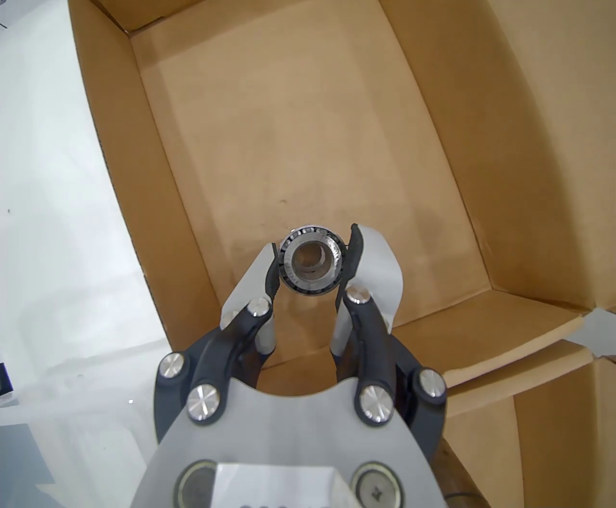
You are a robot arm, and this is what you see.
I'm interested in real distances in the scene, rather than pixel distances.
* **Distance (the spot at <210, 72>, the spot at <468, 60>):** 7.1 inches
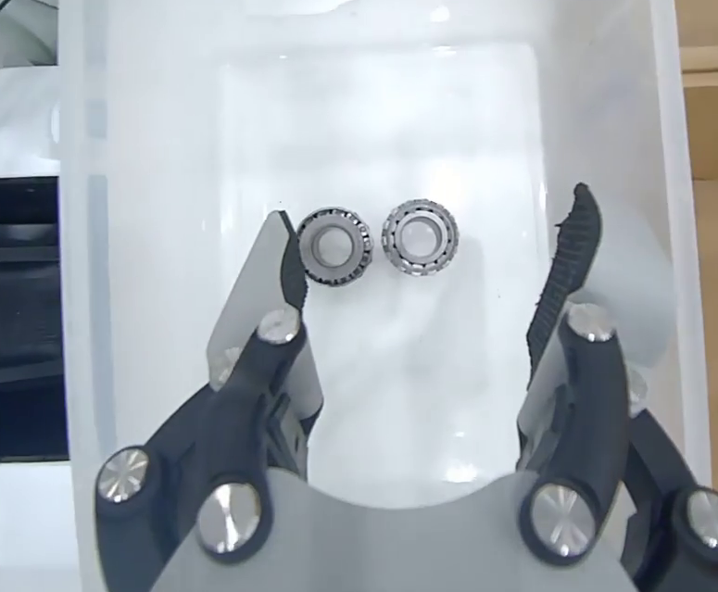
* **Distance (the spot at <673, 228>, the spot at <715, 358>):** 5.3 inches
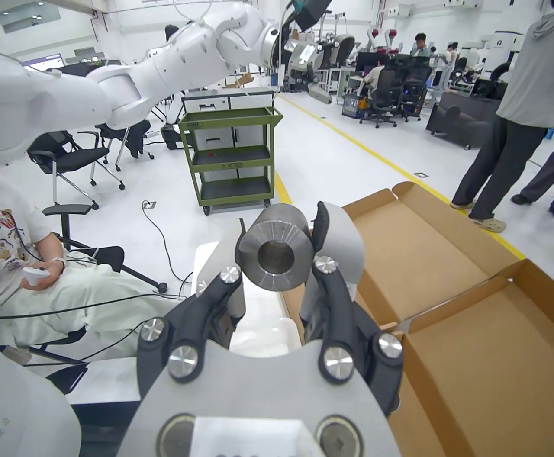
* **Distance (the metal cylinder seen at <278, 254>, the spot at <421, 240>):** 21.5 inches
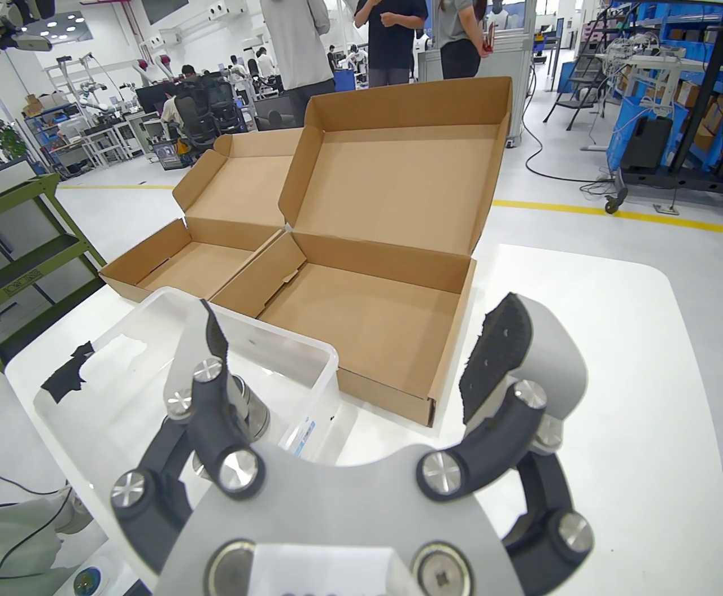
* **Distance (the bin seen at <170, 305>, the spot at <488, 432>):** 17.3 inches
